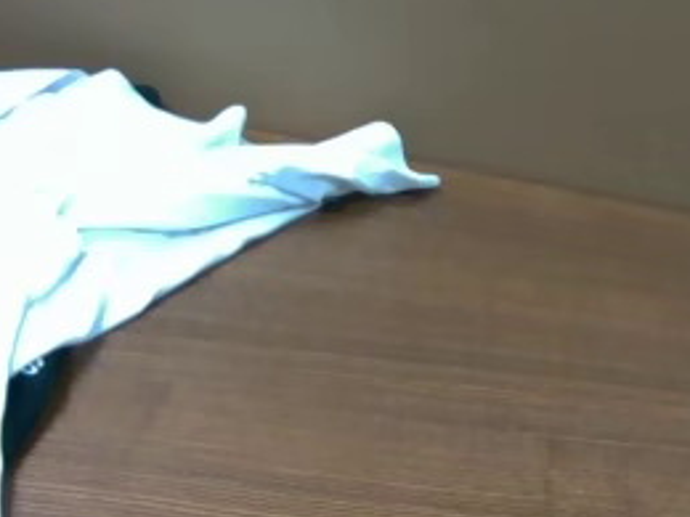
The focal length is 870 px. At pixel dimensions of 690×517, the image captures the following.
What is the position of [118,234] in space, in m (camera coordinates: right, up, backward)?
(-0.107, 0.012, -0.461)

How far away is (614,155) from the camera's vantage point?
59.8cm

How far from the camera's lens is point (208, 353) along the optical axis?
405 millimetres

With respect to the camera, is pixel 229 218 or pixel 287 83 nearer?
pixel 229 218

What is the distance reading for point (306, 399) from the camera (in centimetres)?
38.7

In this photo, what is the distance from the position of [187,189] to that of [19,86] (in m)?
0.146

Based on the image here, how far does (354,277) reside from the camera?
0.475 m

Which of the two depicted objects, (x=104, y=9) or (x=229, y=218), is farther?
(x=104, y=9)

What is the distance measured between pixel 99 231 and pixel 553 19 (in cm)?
30.4

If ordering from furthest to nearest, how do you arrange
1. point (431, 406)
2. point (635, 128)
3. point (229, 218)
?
point (635, 128) > point (229, 218) > point (431, 406)

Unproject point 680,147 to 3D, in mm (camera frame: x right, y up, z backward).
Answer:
(239, 81, -586)

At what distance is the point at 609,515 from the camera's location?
0.342m

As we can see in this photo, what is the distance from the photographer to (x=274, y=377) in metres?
0.397

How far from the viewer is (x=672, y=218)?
0.599m

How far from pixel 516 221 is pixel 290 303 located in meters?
0.183

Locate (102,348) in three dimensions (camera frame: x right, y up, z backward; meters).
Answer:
(-0.100, -0.039, -0.401)

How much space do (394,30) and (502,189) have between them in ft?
0.426

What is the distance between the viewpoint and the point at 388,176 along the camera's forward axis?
1.810ft

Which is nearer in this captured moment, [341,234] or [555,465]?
[555,465]

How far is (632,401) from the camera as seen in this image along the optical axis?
40.9cm

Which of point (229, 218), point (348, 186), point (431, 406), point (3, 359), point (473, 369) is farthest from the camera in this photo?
point (348, 186)

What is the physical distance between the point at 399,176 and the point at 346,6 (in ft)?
0.375

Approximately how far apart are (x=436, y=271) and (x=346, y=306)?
66 millimetres
